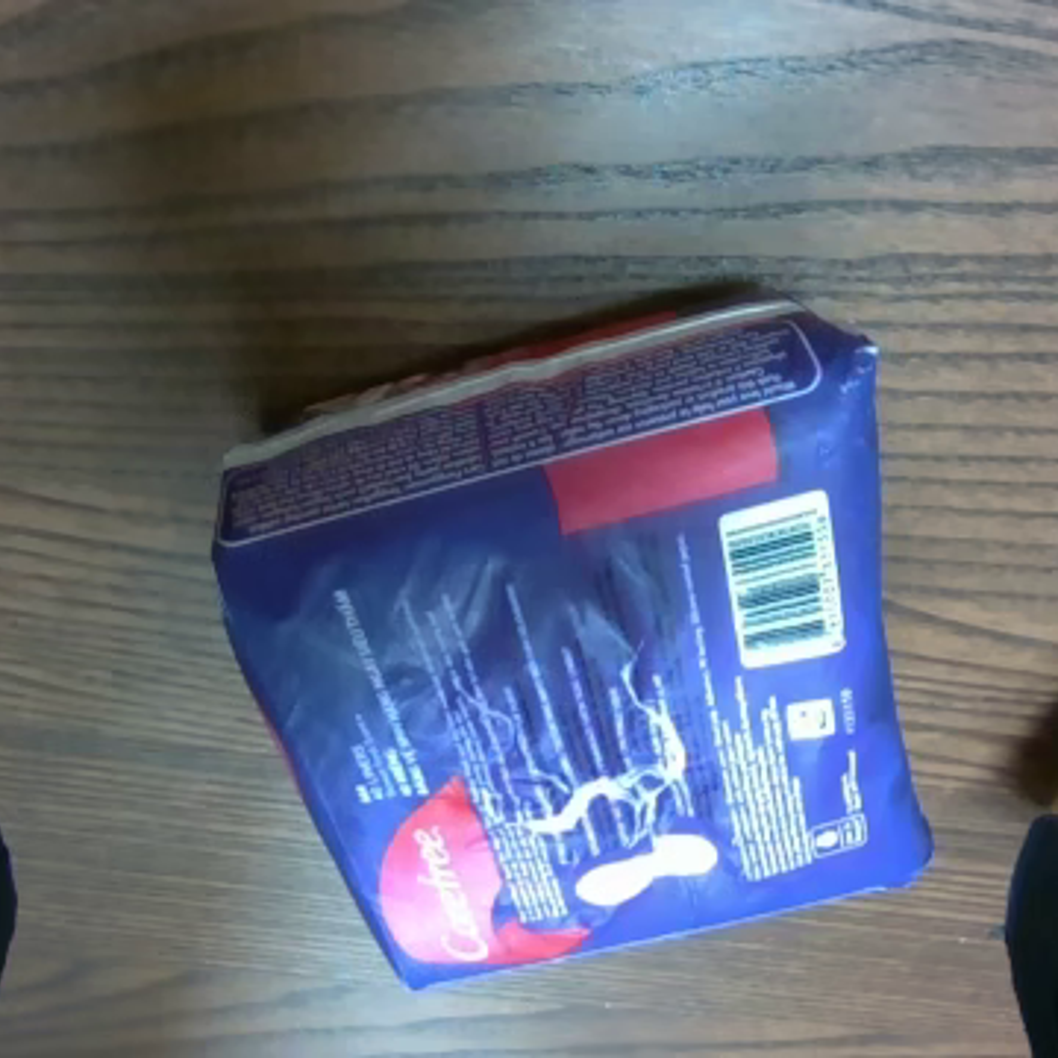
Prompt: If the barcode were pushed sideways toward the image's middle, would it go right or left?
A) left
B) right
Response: A

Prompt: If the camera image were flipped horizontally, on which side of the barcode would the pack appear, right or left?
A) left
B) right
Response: B

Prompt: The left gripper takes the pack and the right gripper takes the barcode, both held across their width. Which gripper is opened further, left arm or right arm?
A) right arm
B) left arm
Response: B

